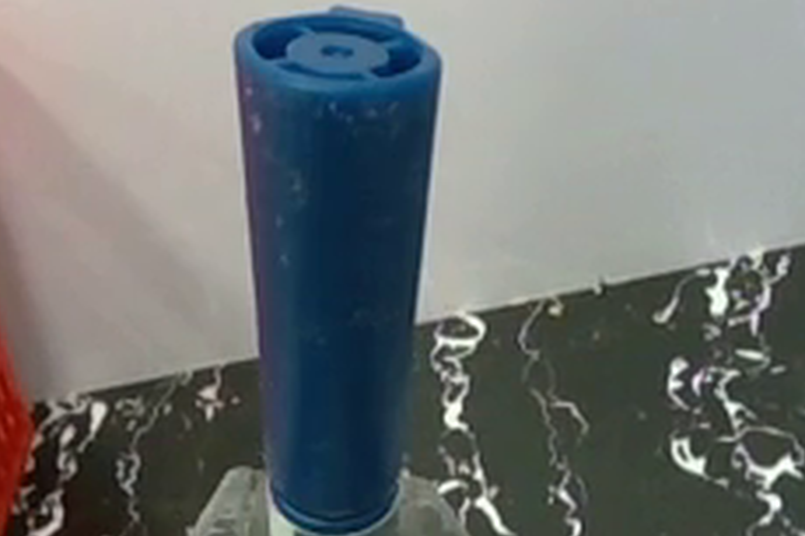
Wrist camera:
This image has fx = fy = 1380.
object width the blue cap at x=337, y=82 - 1 centimeter
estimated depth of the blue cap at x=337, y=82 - 8 centimeters
